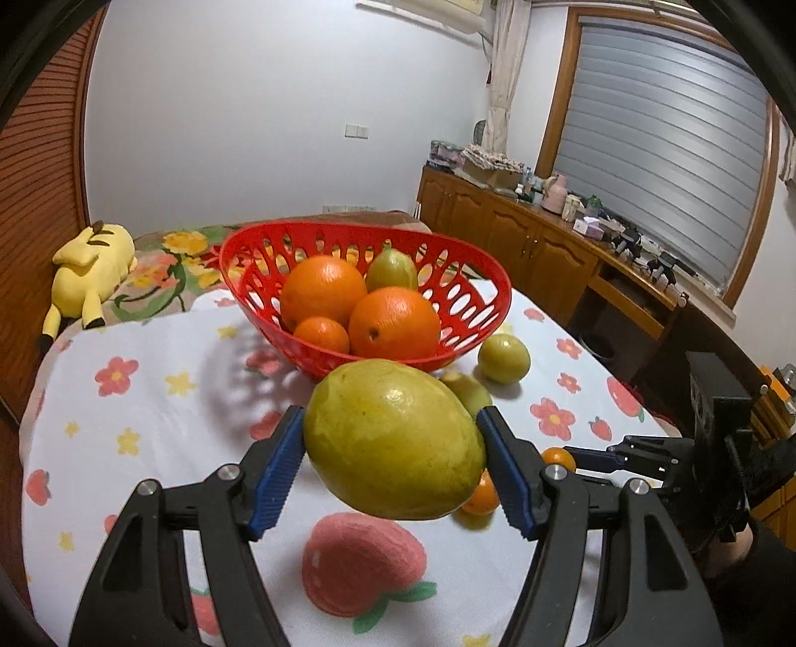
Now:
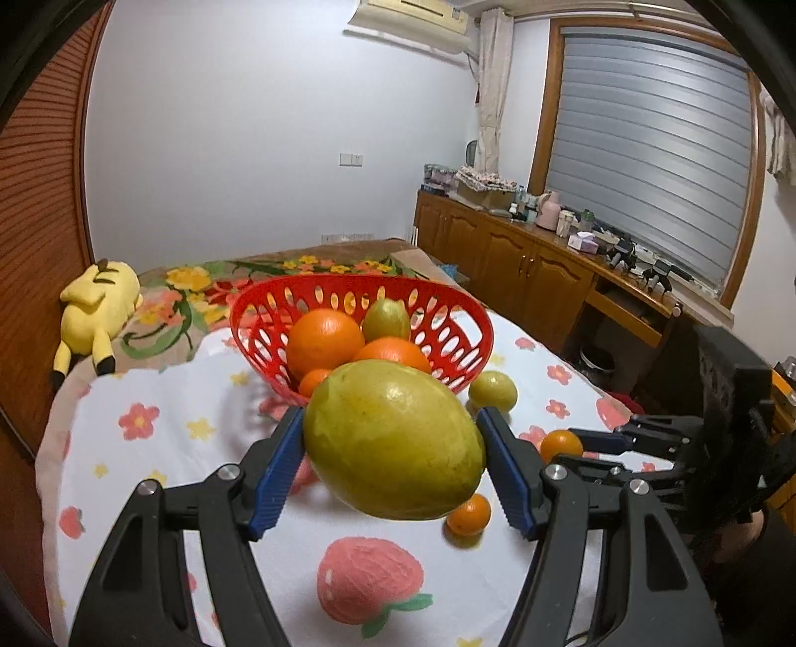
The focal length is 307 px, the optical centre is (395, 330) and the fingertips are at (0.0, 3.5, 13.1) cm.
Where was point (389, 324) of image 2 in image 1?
[395, 276]
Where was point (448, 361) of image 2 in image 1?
[458, 319]
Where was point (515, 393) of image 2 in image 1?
[528, 359]
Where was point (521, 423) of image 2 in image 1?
[532, 395]
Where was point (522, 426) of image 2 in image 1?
[533, 397]
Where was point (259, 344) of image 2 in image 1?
[252, 290]
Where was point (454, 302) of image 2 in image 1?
[466, 258]
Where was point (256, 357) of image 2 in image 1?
[248, 303]
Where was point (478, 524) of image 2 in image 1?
[489, 503]
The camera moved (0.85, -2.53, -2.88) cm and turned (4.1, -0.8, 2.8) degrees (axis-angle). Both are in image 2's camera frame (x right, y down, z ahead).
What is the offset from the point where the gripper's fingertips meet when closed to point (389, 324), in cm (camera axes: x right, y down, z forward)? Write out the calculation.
Same point in image 1: (395, 276)
Lens distortion: small
Without the rotation = (395, 276) rotated by (-4.1, 0.8, -2.8) degrees = (397, 298)
Shift in y = 298 - 324 = -26 px
Pixels from centre = 298 - 330 = -32 px
Depth = (focal length · move down - pixels from centre · move ahead) / shift = (307 · (-2.53) - (-32) · (-2.88)) / (-26) = (-776.71 - 92.16) / (-26) = -868.87 / (-26) = 33.4 cm
Right of the camera = (x - centre x) · depth / focal length = (389 - 395) · 33.4 / 307 = -0.7 cm
Down from the camera = (y - centre y) · depth / focal length = (324 - 330) · 33.4 / 307 = -0.7 cm
Offset = (right, down, depth) - fingertips = (-0.7, -0.7, 33.4) - (0.0, 3.5, 13.1) = (-0.7, -4.2, 20.3) cm
Between the fingers? no
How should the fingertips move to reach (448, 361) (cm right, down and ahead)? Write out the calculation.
Same point in image 1: (458, 319)
Lens distortion: small
Without the rotation = (458, 319) rotated by (-4.1, 0.8, -2.8) degrees = (462, 338)
Shift in y = 338 - 361 = -23 px
Pixels from centre = 338 - 330 = 8 px
Depth = (focal length · move down - pixels from centre · move ahead) / shift = (307 · (-2.53) - 8 · (-2.88)) / (-23) = (-776.71 - (-23.04)) / (-23) = -753.67 / (-23) = 32.8 cm
Right of the camera = (x - centre x) · depth / focal length = (448 - 395) · 32.8 / 307 = 5.7 cm
Down from the camera = (y - centre y) · depth / focal length = (361 - 330) · 32.8 / 307 = 3.3 cm
Offset = (right, down, depth) - fingertips = (5.7, 3.3, 32.8) - (0.0, 3.5, 13.1) = (5.7, -0.2, 19.7) cm
Between the fingers? no
